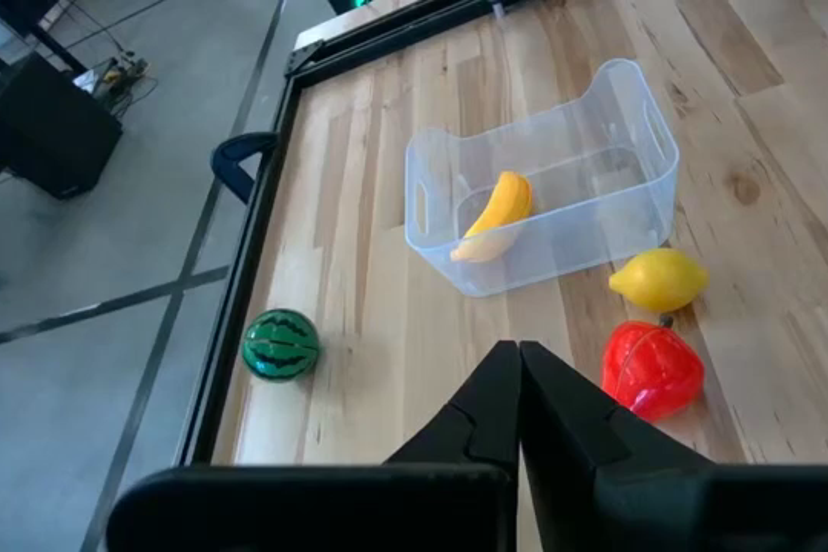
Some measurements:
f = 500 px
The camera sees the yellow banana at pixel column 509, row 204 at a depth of 0.409 meters.
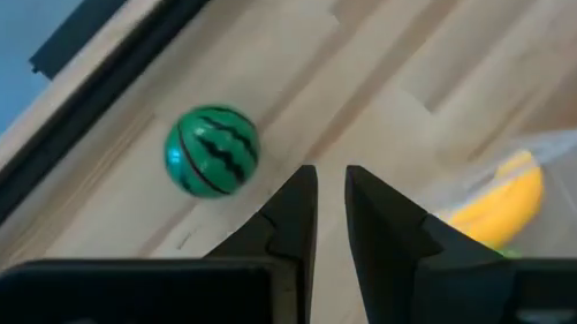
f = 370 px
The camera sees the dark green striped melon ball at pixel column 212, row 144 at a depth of 0.221 meters.
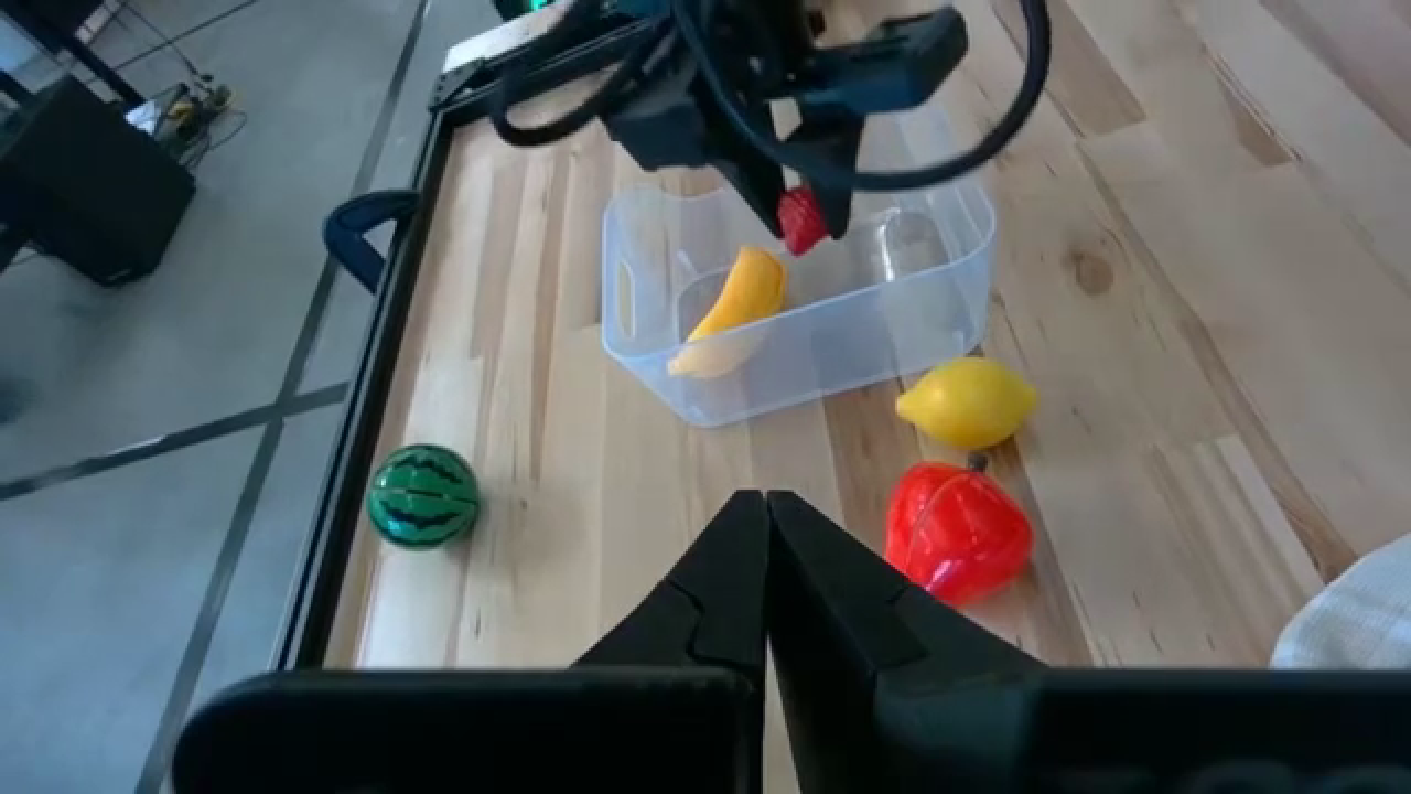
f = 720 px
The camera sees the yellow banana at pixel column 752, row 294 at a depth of 0.409 meters.
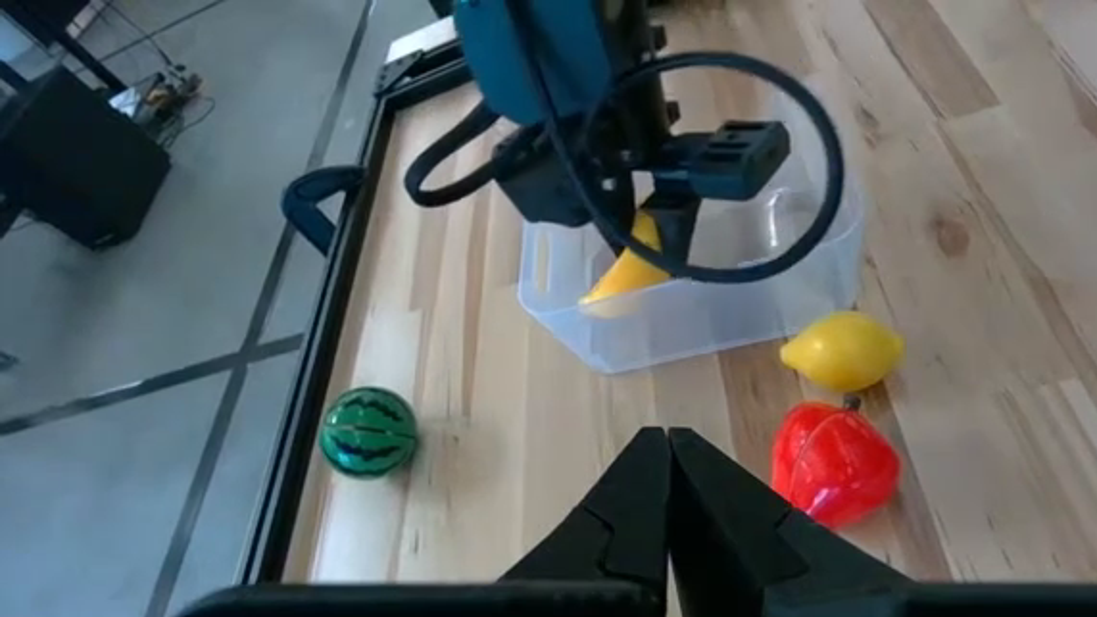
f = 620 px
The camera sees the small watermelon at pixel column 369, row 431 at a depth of 0.401 meters.
